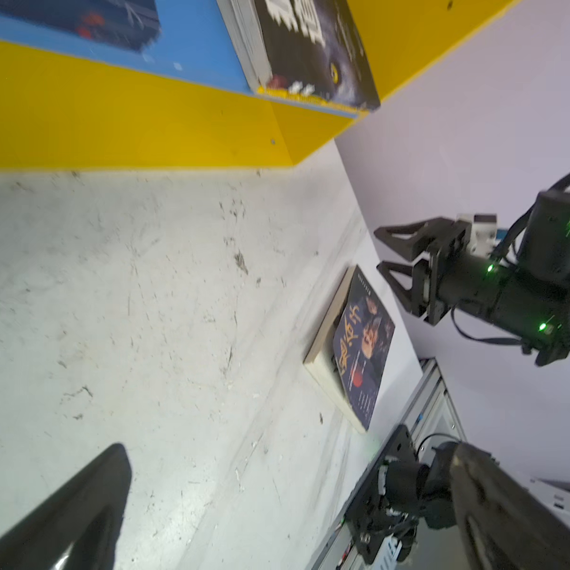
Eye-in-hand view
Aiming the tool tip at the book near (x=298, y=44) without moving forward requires 0.3 inches to the right and 5.4 inches up.
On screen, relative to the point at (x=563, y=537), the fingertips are higher.
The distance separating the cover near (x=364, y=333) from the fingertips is 17.4 inches.
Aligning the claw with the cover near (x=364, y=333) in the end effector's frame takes 4.7 inches to the right and 8.5 inches down.
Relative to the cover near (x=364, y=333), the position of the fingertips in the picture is lower.
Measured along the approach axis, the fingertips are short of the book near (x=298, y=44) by 11.3 inches.
